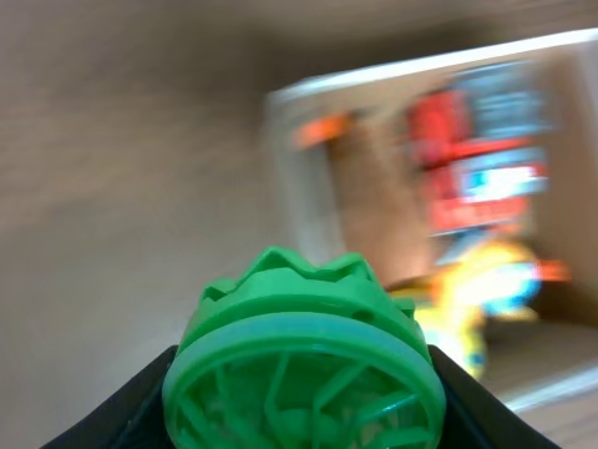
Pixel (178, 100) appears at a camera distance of 296 millimetres.
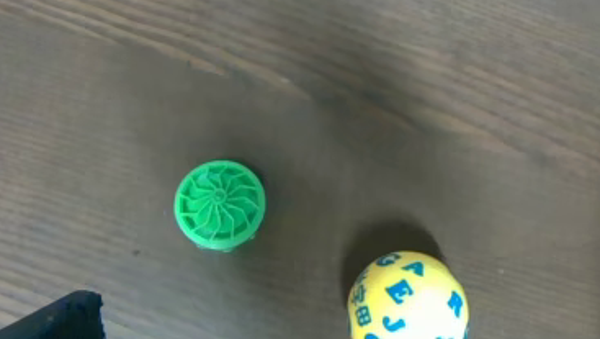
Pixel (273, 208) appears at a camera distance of 343 millimetres.
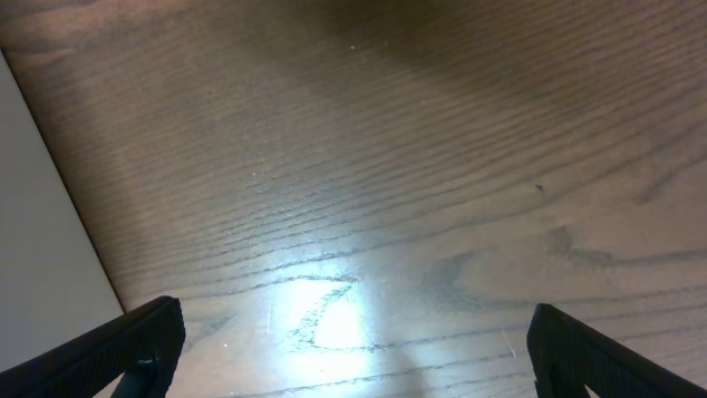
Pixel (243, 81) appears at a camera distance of 203 millimetres.
